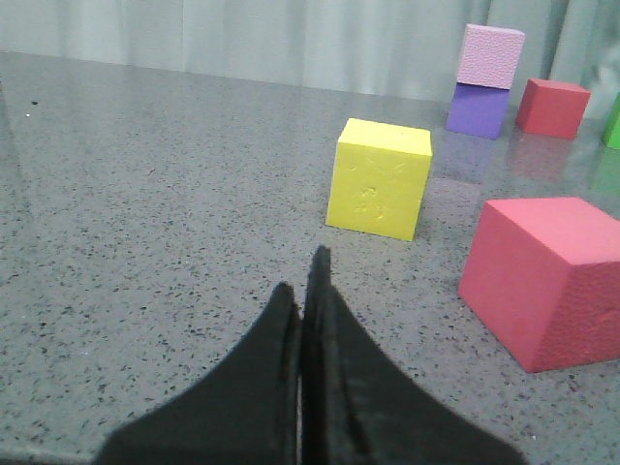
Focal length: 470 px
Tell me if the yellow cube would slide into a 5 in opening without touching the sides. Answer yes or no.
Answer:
yes
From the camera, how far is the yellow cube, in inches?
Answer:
From the lens, the yellow cube is about 12.0 in away.
